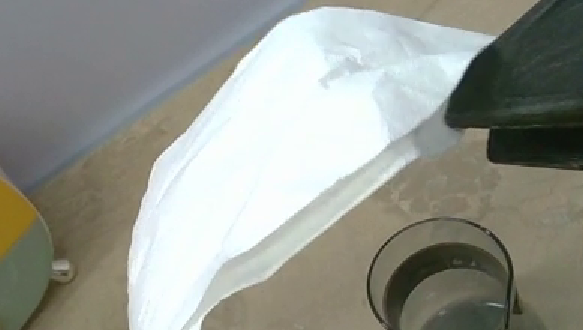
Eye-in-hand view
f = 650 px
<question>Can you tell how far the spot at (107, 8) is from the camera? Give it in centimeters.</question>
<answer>64.9 cm.</answer>
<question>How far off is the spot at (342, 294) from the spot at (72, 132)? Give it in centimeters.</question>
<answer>39.1 cm.</answer>
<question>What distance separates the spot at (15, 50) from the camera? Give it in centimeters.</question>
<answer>63.4 cm.</answer>
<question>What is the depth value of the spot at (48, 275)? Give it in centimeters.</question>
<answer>58.4 cm.</answer>
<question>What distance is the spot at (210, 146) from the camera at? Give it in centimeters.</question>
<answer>15.3 cm.</answer>
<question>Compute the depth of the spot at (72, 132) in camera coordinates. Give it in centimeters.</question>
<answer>72.3 cm.</answer>
